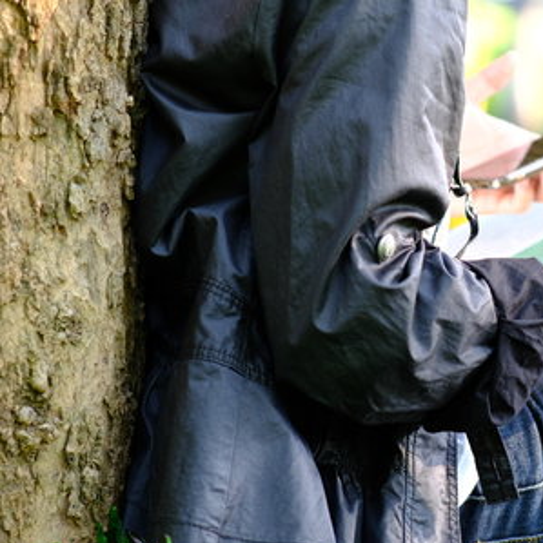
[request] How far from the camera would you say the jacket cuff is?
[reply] Roughly 1.36 meters.
